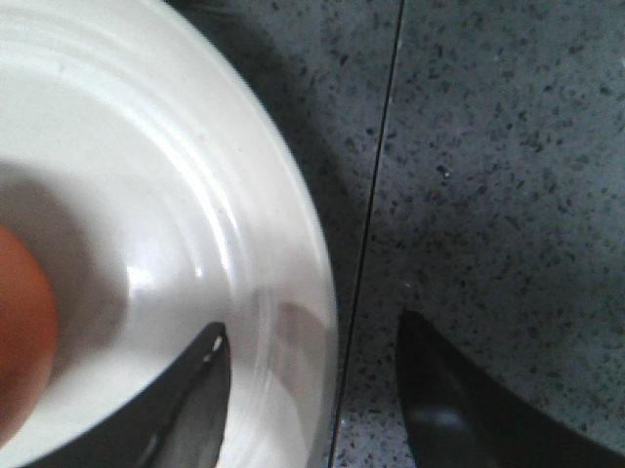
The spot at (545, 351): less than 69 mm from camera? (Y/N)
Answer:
N
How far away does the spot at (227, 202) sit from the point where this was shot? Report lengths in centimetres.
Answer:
The depth is 13.1 cm.
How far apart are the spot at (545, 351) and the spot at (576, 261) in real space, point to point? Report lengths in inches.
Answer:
That's roughly 1.1 in.
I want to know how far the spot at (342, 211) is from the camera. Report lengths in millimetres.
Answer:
Around 140 mm.
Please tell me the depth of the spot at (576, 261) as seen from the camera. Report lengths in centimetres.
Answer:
14.1 cm, roughly.
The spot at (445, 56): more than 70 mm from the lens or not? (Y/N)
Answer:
Y
